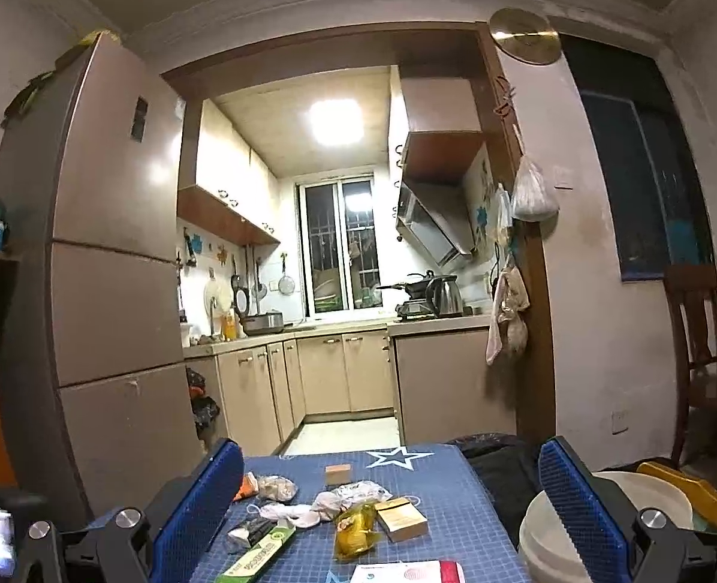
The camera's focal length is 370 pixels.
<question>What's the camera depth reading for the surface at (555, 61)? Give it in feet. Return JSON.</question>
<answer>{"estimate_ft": 4.3}</answer>
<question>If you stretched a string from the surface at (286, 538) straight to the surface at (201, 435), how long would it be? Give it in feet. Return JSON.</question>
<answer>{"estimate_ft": 4.3}</answer>
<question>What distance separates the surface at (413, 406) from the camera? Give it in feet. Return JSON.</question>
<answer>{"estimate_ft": 5.0}</answer>
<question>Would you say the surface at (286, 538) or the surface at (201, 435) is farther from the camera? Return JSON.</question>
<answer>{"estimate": "surface at (201, 435)"}</answer>
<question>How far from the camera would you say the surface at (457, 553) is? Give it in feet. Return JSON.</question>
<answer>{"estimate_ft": 1.2}</answer>
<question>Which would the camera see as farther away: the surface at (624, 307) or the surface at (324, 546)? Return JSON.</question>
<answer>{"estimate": "surface at (624, 307)"}</answer>
